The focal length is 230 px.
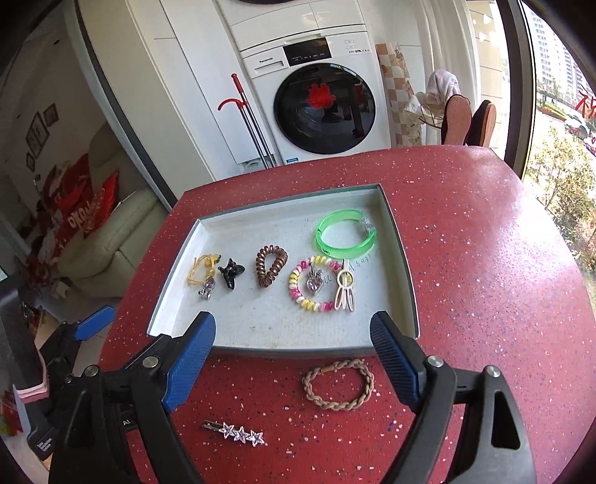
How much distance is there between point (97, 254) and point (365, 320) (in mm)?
1087

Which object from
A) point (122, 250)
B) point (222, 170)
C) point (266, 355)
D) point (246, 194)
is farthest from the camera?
point (222, 170)

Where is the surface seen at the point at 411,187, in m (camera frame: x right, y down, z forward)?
(0.187, -0.104, 0.311)

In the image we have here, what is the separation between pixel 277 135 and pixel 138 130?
707 mm

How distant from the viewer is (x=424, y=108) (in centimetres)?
65.9

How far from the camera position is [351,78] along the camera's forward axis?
31.45 inches

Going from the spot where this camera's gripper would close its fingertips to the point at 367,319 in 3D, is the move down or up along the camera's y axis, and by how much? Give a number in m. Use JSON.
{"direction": "down", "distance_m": 0.026}

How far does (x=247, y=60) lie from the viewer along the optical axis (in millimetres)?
760

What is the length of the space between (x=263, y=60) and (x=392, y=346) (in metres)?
1.16

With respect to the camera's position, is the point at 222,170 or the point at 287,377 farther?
the point at 222,170

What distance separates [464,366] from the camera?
0.470 ft

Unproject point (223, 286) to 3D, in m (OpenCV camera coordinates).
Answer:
(-0.090, 0.042, 0.289)

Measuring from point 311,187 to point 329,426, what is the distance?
13.75 inches

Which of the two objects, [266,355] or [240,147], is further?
[240,147]

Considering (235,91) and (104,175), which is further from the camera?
(104,175)

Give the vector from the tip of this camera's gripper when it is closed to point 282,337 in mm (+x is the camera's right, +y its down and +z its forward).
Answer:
(-10, 48, 91)

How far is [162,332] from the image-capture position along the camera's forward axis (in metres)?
0.25

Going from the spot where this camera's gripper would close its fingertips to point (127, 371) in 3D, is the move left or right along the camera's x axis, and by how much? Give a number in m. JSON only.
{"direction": "left", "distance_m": 0.064}

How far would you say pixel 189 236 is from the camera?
33.9 cm

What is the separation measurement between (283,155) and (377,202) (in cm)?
102.1

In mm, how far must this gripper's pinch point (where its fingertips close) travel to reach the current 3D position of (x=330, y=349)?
60

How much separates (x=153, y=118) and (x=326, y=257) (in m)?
0.98

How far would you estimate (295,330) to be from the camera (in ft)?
0.72

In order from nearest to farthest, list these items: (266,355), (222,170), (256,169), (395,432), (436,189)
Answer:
(395,432)
(266,355)
(436,189)
(222,170)
(256,169)

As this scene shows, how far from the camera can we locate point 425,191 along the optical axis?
0.30 m

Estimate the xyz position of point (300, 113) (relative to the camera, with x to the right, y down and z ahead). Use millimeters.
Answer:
(45, -689, 968)

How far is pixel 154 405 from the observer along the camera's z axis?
0.05 metres
